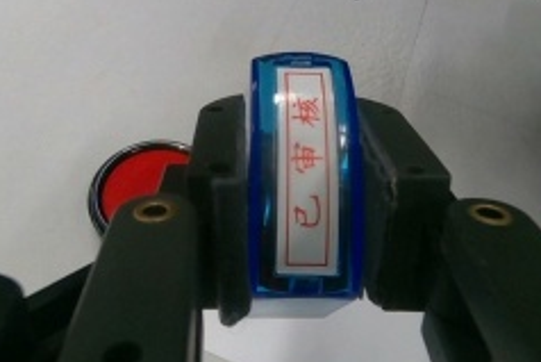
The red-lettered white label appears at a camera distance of 9.8 centimetres.
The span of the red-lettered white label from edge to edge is 1.2 centimetres.
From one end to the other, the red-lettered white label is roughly 4.4 centimetres.
